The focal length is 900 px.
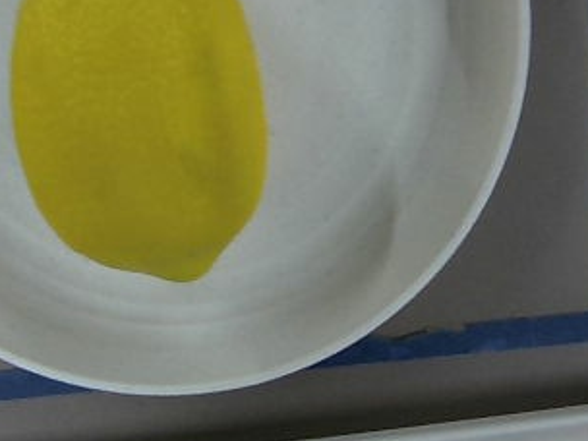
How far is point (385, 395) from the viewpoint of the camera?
0.934 feet

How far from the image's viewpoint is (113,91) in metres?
0.198

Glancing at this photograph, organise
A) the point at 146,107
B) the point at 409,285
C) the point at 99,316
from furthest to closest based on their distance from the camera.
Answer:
the point at 99,316, the point at 409,285, the point at 146,107

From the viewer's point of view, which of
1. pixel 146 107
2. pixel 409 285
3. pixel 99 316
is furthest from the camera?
pixel 99 316

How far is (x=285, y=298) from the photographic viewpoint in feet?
0.873

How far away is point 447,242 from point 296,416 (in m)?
0.081

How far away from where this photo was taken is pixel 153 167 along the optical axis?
0.201 metres

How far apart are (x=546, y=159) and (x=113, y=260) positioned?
13.1 cm

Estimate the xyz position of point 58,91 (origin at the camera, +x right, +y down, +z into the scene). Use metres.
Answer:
(-0.052, -0.029, 0.199)

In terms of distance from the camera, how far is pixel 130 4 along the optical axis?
197mm

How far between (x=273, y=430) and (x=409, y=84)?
0.116 metres

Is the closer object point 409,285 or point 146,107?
point 146,107

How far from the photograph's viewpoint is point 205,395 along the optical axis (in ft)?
0.936

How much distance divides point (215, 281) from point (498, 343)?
0.291ft

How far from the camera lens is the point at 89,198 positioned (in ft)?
0.670

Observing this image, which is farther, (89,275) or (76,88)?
(89,275)

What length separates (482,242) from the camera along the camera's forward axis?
0.892 ft

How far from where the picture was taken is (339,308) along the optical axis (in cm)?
25.8

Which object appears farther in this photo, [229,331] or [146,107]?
[229,331]

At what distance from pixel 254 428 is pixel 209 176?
112mm

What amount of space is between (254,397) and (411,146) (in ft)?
0.305

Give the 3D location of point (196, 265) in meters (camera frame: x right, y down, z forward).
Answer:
(-0.024, 0.011, 0.221)

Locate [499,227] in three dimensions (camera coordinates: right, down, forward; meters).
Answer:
(0.062, 0.002, 0.271)
